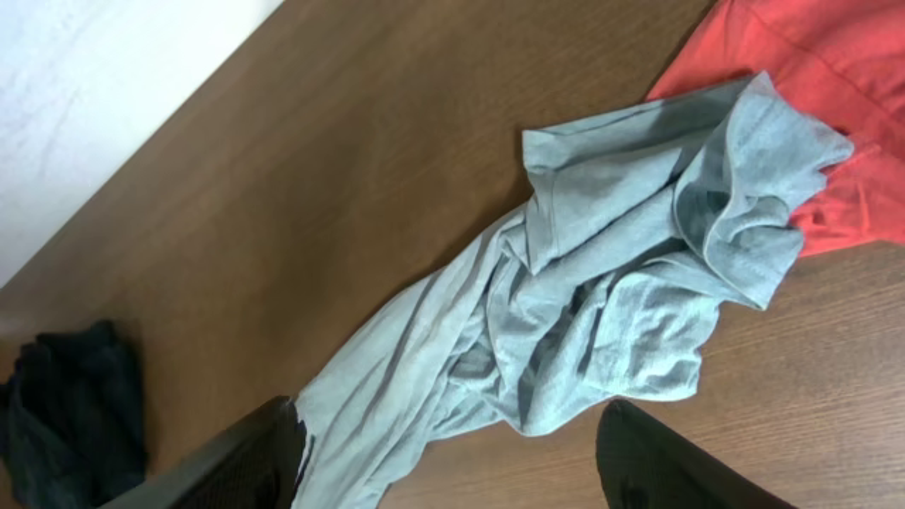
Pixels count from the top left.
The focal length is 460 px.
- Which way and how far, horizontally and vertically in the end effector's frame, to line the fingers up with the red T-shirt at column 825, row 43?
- right: 212 mm; up: 72 mm
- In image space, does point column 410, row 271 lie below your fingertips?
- no
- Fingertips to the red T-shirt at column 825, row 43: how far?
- 309 mm
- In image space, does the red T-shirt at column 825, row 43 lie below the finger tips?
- no
